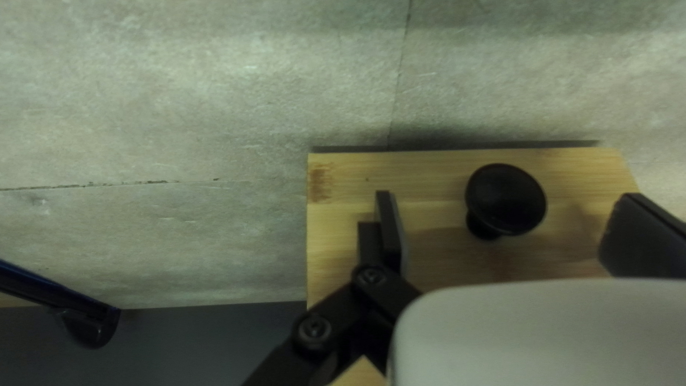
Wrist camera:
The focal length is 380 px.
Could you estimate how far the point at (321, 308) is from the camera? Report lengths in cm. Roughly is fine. 10 centimetres
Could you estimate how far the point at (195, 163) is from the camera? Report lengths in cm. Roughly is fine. 20 centimetres
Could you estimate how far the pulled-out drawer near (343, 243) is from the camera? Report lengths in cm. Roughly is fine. 16 centimetres
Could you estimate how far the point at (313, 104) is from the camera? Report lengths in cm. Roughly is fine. 16 centimetres
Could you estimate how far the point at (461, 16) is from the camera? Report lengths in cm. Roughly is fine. 13 centimetres
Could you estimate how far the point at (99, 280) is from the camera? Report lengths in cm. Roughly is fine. 37 centimetres
